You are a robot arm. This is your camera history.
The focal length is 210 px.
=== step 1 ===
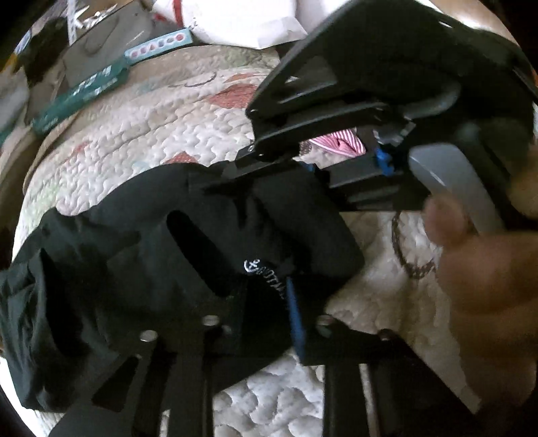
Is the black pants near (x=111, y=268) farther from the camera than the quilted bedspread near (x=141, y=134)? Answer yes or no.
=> No.
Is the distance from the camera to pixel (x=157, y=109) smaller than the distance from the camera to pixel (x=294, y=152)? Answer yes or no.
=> No.
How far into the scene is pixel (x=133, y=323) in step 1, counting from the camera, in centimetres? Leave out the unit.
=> 10.8
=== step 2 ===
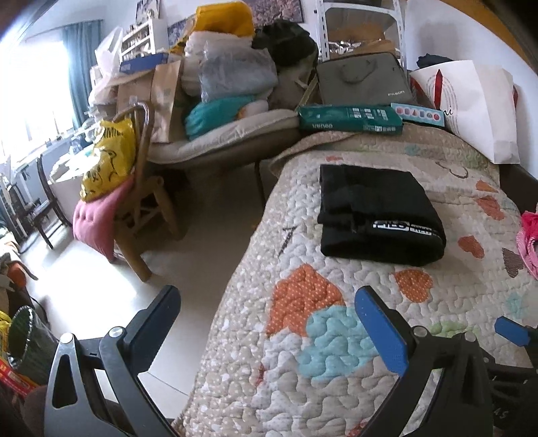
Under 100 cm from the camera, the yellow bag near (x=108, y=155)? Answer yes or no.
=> Yes.
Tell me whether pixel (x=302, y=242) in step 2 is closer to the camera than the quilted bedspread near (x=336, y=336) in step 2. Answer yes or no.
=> No.
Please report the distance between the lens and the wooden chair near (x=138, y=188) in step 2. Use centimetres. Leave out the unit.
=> 62.6
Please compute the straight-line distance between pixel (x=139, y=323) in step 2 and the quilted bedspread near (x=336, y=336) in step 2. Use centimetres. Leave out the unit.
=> 18.2
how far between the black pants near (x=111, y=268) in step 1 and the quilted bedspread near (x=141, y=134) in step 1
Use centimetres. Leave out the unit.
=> 23.5
